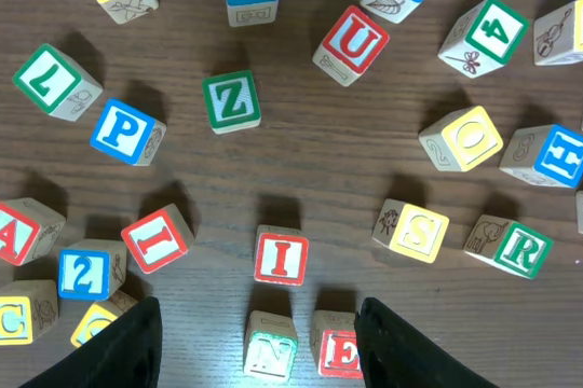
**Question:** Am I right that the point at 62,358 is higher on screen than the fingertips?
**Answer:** no

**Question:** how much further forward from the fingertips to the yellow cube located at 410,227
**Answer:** 11.0 cm

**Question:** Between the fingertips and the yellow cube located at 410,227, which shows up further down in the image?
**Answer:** the fingertips

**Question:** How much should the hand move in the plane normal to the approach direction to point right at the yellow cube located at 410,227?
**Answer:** right: 9.4 cm, down: 3.9 cm

